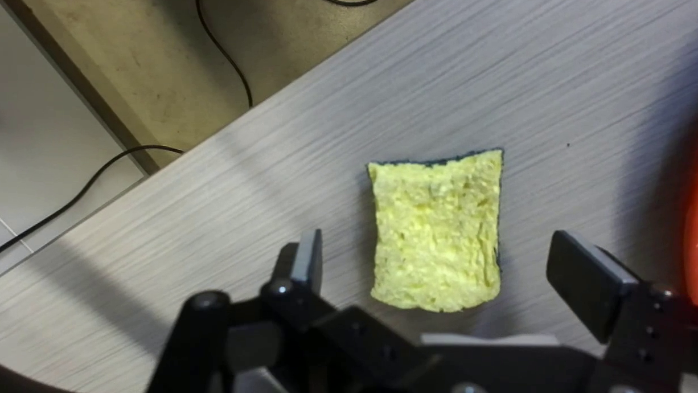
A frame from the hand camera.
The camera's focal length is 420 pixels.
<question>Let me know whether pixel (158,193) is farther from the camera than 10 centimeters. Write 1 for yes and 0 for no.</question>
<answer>1</answer>
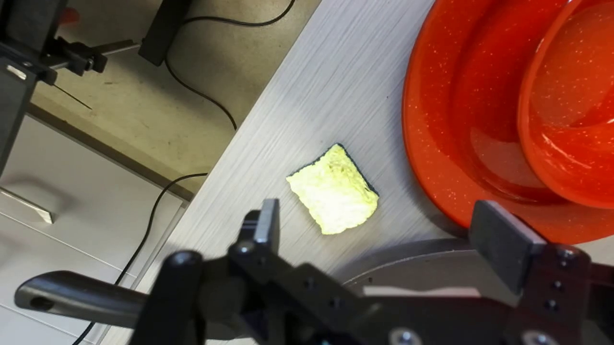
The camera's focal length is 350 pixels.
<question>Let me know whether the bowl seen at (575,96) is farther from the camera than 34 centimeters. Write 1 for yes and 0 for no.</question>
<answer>0</answer>
